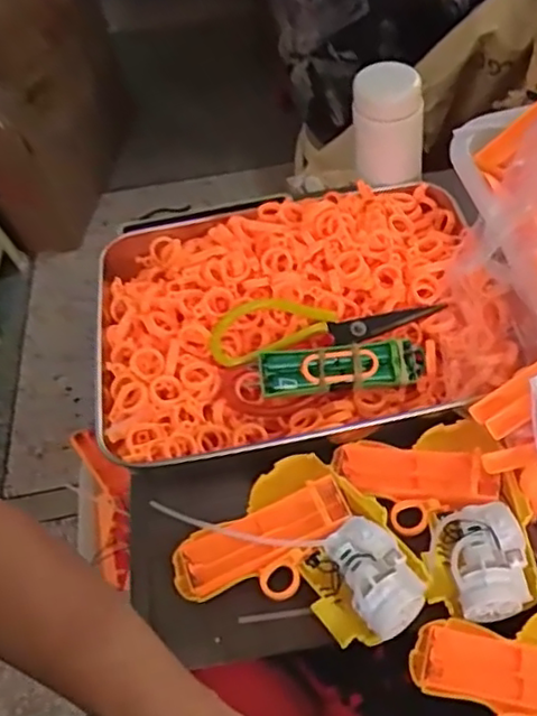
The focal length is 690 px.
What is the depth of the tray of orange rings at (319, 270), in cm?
53.8
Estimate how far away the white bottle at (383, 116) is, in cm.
60.0
